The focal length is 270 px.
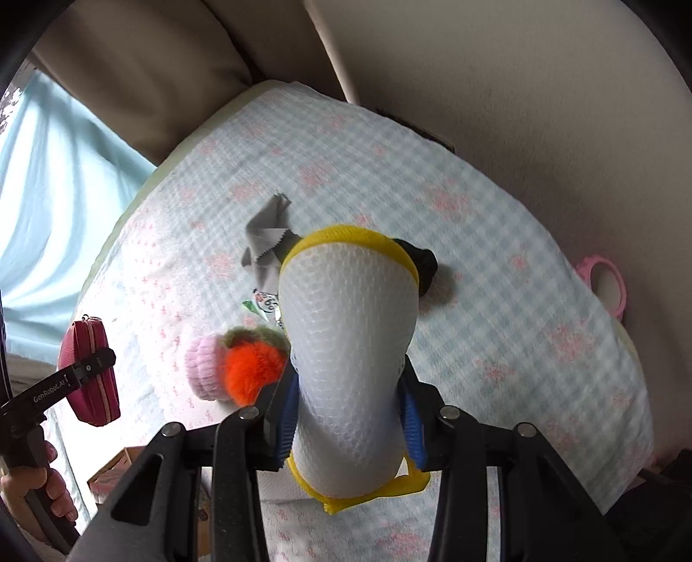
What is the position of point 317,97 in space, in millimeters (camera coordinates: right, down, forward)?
(-53, -356, 377)

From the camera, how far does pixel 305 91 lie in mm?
399

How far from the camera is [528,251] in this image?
217 millimetres

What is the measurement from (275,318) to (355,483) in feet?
0.61

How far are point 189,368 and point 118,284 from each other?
0.39 metres

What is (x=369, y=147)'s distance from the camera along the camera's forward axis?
30.7 cm

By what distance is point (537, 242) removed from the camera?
21.3 cm

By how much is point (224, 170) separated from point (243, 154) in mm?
44

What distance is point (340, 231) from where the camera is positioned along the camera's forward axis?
9.7 cm

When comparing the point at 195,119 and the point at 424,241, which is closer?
the point at 424,241

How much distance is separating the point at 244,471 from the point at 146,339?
44.4 centimetres

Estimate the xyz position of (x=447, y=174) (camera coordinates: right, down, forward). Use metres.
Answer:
(0.112, -0.136, 0.260)

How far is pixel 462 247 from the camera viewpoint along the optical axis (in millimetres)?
244

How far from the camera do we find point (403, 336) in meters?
0.10

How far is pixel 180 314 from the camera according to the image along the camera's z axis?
0.34 meters

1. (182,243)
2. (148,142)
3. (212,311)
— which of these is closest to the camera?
(212,311)

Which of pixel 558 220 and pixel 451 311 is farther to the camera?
pixel 558 220
